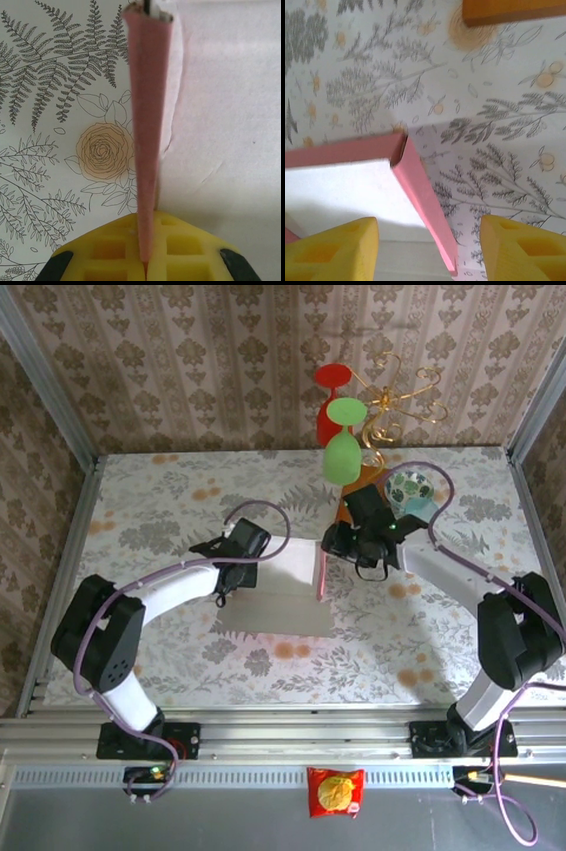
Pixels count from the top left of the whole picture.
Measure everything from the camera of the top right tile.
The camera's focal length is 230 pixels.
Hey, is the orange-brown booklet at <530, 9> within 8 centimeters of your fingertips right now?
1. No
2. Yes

1. No

